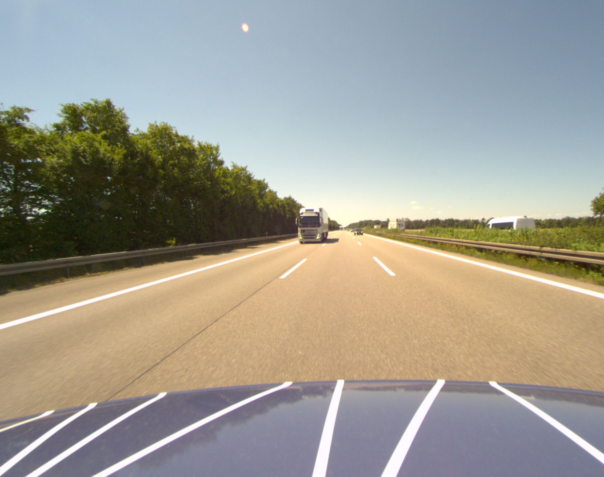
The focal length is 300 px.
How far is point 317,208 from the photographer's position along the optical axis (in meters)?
33.6

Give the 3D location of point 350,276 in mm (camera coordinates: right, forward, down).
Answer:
(1736, 9994, 1284)

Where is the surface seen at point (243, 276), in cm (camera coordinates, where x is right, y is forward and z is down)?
(-199, 1109, 137)

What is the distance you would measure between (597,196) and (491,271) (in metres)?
58.3

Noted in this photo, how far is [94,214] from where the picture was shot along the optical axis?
16042mm

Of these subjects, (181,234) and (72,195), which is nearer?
(72,195)

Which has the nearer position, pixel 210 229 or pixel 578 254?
pixel 578 254

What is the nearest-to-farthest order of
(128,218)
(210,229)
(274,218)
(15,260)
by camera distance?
(15,260), (128,218), (210,229), (274,218)

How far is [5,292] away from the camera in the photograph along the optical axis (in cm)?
1137

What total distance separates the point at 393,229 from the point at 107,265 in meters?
36.8

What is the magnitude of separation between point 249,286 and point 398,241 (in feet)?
77.6

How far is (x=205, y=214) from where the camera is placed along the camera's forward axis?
2859cm

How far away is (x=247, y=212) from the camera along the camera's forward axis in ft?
126

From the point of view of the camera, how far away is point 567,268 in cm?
815

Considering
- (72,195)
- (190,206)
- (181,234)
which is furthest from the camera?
(190,206)

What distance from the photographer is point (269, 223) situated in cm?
5051

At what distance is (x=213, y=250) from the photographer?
23.7 metres

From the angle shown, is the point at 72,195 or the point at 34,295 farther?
the point at 72,195

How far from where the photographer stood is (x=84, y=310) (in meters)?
7.59

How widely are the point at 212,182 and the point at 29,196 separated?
16979 millimetres

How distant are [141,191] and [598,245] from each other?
2226 centimetres

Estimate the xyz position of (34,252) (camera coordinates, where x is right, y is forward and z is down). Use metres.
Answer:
(-10.77, 13.80, 0.56)

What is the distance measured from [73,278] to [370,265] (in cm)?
1263
